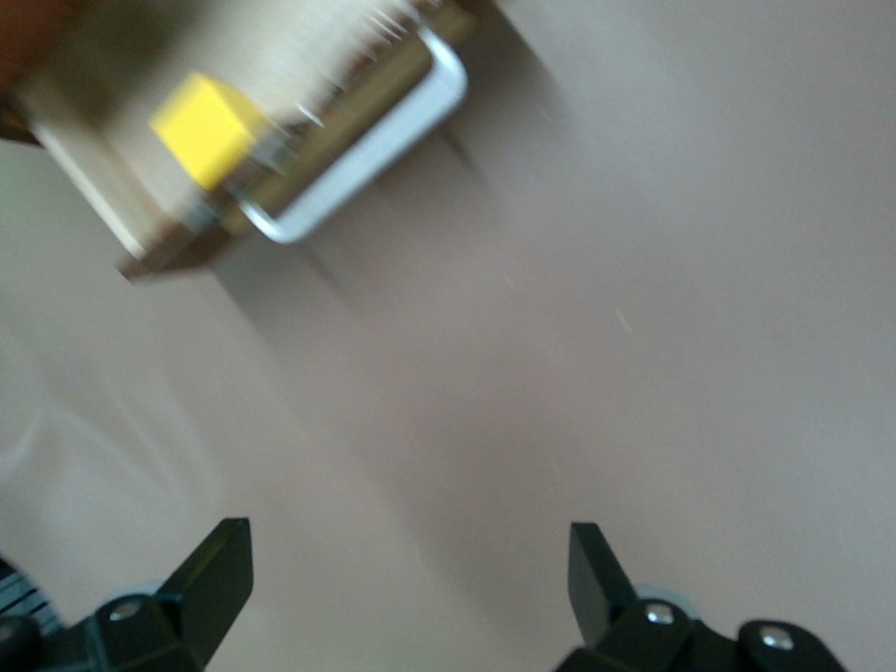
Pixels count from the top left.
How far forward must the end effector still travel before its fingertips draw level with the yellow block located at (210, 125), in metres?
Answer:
The yellow block located at (210, 125) is 0.198 m ahead.
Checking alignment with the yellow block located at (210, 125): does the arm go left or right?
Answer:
For the yellow block located at (210, 125), it's left.
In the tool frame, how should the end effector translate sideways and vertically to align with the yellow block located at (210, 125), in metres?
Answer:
The sideways and vertical offset from the gripper's axis to the yellow block located at (210, 125) is 0.139 m to the left and 0.172 m up.
